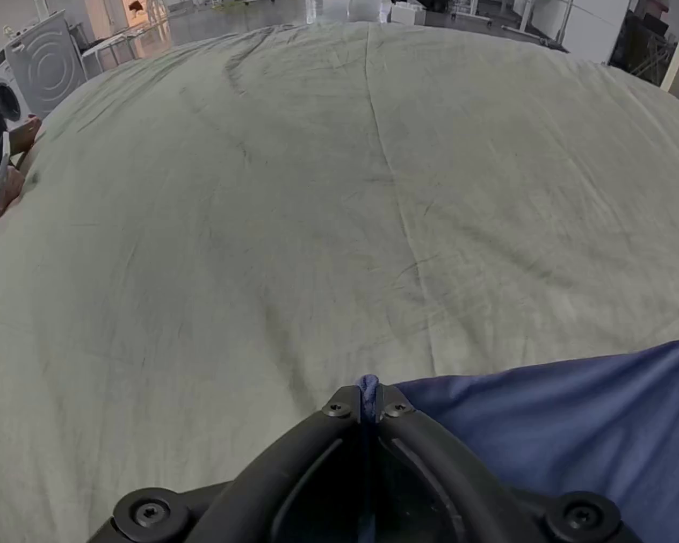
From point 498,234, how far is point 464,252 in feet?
0.11

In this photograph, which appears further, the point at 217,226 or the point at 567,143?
the point at 567,143

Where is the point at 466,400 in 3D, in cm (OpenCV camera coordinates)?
(6.1, 6.5, 13.4)

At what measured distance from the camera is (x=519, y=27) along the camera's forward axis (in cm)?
238.6

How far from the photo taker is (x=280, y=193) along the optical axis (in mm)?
231

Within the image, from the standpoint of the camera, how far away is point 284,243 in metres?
0.20

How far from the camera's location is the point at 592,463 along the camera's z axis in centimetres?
10.5

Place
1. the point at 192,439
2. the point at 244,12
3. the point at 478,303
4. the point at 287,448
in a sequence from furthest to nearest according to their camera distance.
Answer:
the point at 244,12 → the point at 478,303 → the point at 192,439 → the point at 287,448

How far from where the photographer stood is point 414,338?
163mm

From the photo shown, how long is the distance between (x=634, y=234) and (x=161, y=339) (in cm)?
39.1

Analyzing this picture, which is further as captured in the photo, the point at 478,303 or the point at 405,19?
the point at 405,19

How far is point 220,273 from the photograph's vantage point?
0.633 ft

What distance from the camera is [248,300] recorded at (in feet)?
0.59

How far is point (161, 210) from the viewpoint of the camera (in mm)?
230

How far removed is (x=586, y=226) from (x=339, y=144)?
0.766ft

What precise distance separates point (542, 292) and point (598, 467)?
0.12 metres

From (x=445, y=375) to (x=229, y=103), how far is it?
0.37 metres

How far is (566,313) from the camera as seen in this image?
0.16 metres

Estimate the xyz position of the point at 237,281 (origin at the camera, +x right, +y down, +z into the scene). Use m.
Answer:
(-0.065, 0.007, 0.189)

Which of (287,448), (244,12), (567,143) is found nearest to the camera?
(287,448)

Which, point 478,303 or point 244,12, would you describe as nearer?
point 478,303

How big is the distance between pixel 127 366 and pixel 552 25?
4088 mm

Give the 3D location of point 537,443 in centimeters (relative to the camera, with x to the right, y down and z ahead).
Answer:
(9.8, 9.0, 11.8)
